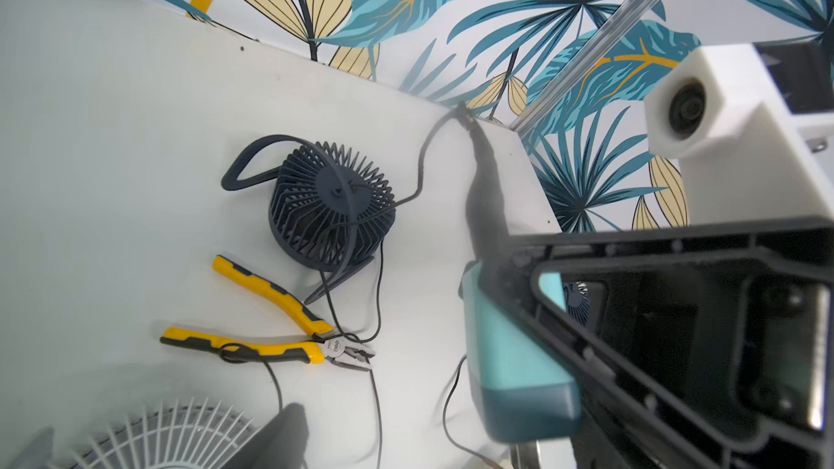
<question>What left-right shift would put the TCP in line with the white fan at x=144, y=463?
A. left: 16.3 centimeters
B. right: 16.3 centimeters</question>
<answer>A</answer>
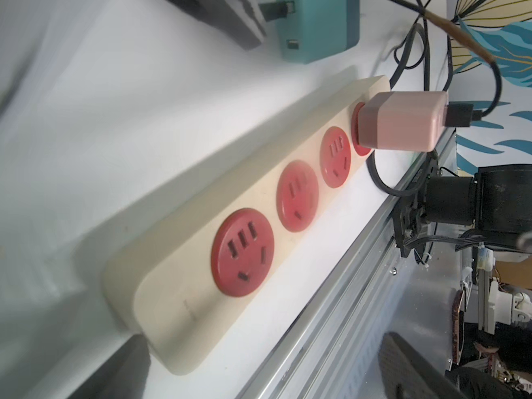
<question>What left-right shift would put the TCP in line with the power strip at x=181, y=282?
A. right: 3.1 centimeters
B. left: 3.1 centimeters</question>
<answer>B</answer>
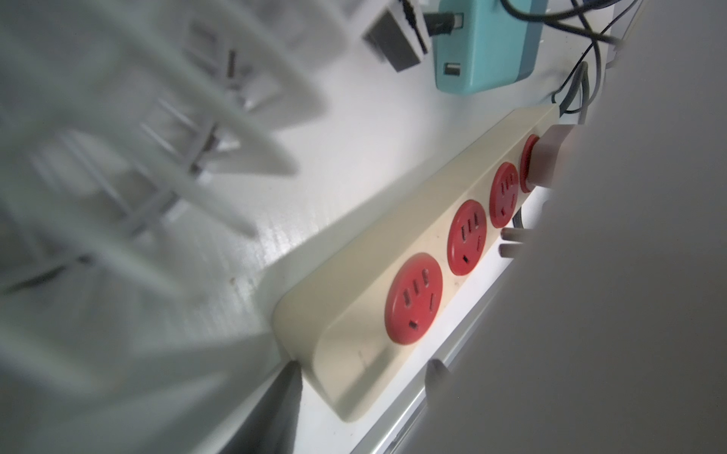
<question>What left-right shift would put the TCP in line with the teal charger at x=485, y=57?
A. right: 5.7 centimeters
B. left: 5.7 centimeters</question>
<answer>A</answer>
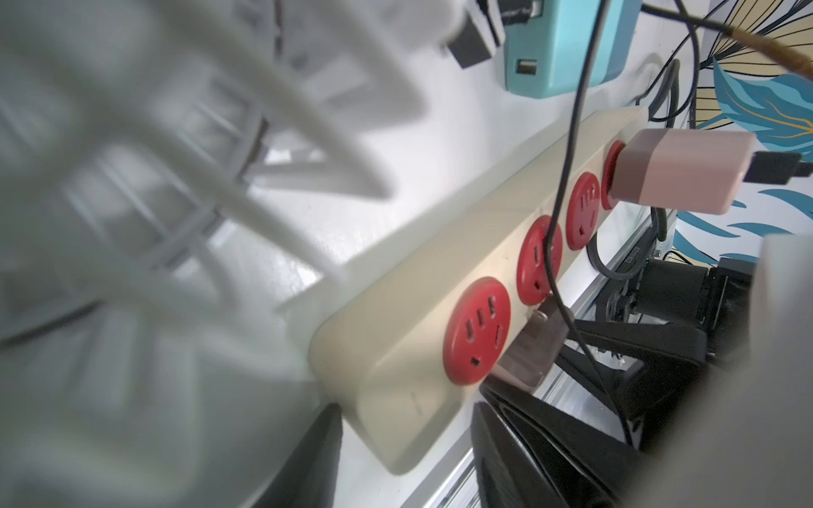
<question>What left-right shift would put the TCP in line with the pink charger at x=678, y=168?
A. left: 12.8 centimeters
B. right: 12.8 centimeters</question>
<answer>B</answer>
